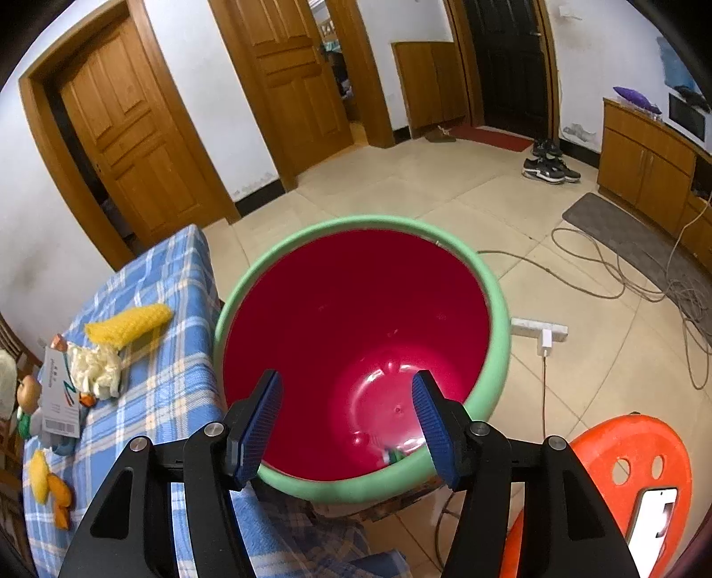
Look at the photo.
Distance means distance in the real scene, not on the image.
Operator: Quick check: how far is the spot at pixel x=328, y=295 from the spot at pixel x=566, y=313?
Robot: 785 millimeters.
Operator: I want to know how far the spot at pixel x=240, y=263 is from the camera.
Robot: 1332 millimeters.
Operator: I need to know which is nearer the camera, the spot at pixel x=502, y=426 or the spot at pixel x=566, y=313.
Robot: The spot at pixel x=502, y=426.
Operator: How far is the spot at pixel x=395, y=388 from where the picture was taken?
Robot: 384 millimeters.
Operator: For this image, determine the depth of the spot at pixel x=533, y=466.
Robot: 58 millimeters.
